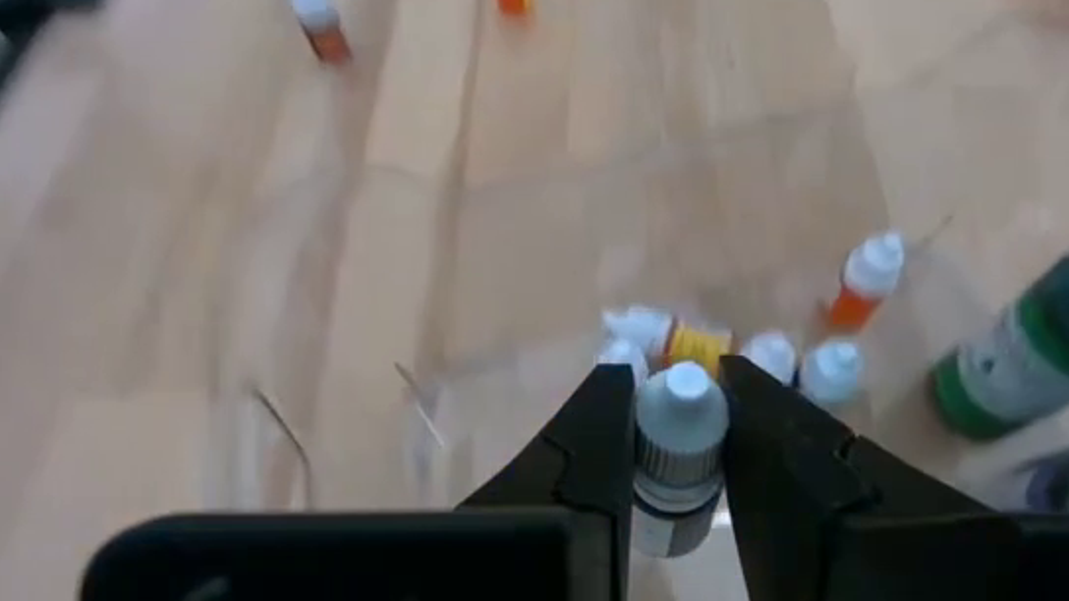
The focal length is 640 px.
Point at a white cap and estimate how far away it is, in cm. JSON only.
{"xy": [834, 360], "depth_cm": 21.0}
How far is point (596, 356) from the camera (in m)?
0.241
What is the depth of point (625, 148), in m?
0.292
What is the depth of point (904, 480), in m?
0.064
